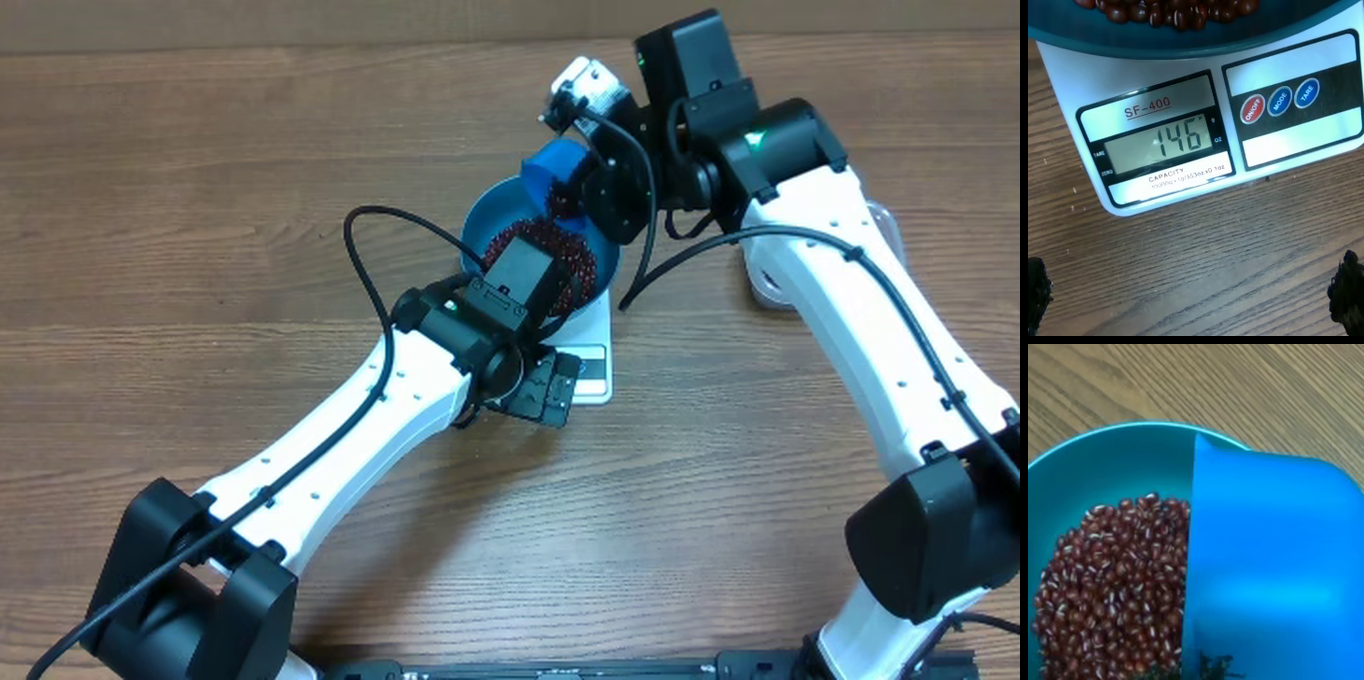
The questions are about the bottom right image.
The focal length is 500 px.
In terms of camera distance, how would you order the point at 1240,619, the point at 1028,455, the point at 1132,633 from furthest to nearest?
the point at 1028,455, the point at 1132,633, the point at 1240,619

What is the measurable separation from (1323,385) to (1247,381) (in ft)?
0.174

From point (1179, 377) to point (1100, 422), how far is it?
6.3cm

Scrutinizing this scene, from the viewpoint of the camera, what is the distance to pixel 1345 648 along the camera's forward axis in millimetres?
104

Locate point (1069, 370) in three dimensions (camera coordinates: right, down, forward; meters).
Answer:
(-0.089, -0.100, 0.347)

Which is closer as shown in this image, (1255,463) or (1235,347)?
(1255,463)

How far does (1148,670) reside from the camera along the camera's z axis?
246 millimetres

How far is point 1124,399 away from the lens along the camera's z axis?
13.46 inches

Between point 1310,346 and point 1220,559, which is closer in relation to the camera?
point 1220,559

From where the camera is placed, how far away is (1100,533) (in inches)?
10.42

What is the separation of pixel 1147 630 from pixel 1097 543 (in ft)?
0.173

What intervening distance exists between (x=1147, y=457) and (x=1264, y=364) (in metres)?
0.144

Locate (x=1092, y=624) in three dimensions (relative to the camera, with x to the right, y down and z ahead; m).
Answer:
(-0.052, 0.057, 0.250)

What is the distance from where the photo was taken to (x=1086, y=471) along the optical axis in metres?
0.246

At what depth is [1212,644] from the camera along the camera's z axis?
0.101 m

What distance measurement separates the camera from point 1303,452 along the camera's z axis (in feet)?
1.089

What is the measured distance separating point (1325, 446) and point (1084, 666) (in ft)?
0.677

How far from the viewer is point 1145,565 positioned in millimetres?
258

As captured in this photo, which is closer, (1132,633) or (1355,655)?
(1355,655)

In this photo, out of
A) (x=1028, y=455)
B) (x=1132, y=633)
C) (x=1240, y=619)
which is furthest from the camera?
(x=1028, y=455)

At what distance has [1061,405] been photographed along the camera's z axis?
0.341 metres

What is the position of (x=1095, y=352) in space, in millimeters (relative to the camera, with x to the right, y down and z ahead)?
(-71, -114, 351)
